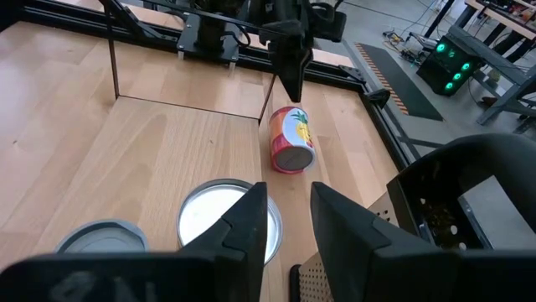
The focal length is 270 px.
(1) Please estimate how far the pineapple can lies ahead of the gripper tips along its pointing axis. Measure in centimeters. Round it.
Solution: About 26 cm along the axis.
